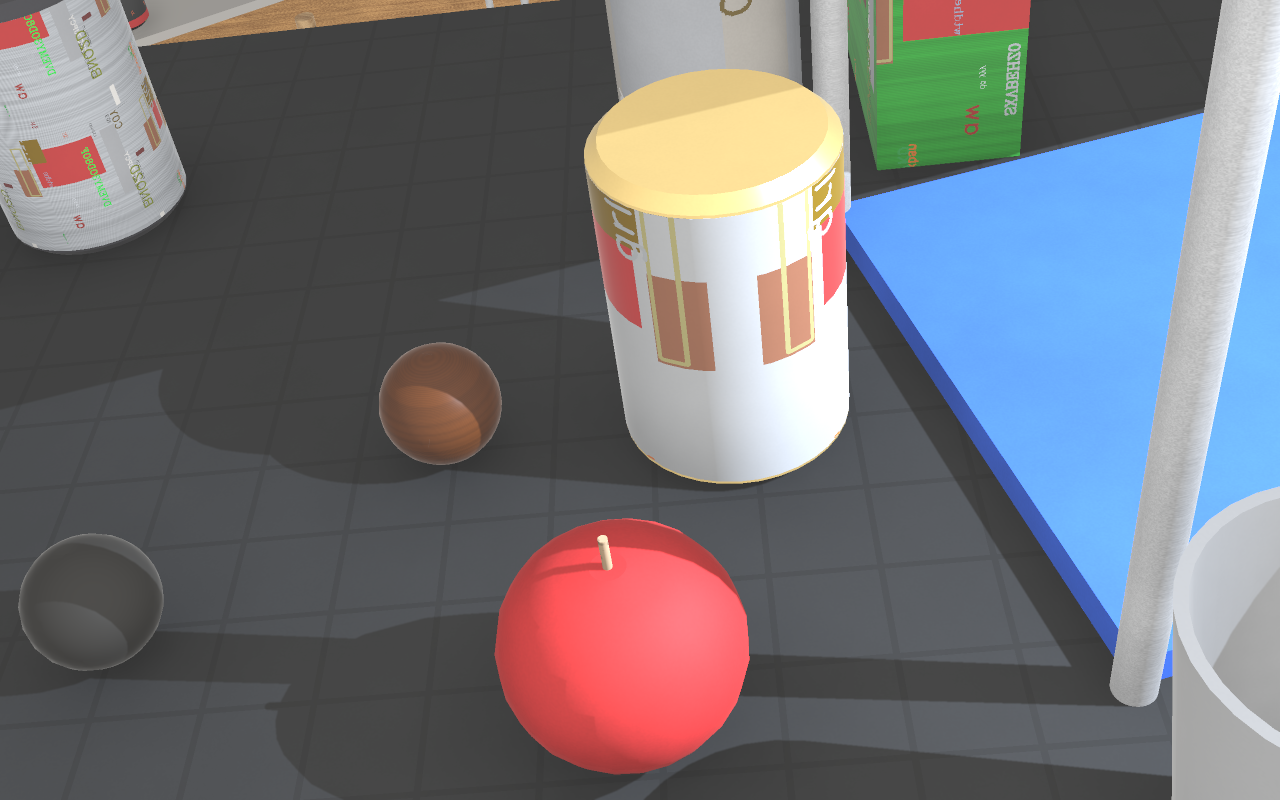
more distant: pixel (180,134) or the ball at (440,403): pixel (180,134)
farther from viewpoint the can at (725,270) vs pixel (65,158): pixel (65,158)
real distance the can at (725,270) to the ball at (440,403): 109 millimeters
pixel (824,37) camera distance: 498 millimeters
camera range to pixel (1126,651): 377 millimeters
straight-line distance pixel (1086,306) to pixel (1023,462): 78 millimeters
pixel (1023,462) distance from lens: 442 millimeters
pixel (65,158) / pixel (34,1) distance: 63 millimeters
